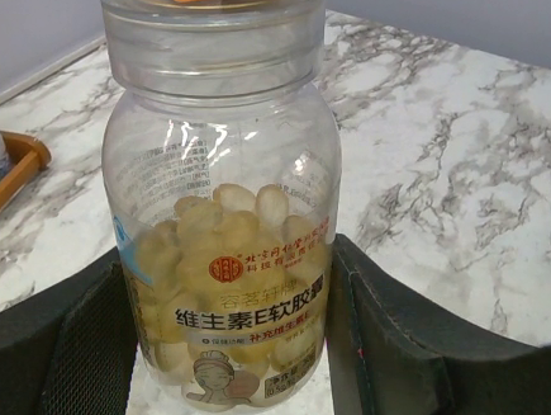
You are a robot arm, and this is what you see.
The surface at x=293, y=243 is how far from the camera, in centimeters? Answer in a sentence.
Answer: The surface at x=293, y=243 sits 9.5 cm from the camera.
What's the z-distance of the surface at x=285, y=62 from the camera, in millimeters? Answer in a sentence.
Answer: The surface at x=285, y=62 has a depth from the camera of 78 mm.
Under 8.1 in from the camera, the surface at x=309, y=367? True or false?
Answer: true
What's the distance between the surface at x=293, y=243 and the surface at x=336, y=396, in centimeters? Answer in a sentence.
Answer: The distance of the surface at x=293, y=243 from the surface at x=336, y=396 is about 4.9 cm.
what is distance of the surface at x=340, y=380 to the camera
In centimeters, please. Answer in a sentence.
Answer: The distance from the camera to the surface at x=340, y=380 is 11.7 cm.
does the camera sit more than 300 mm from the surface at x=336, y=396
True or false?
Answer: false
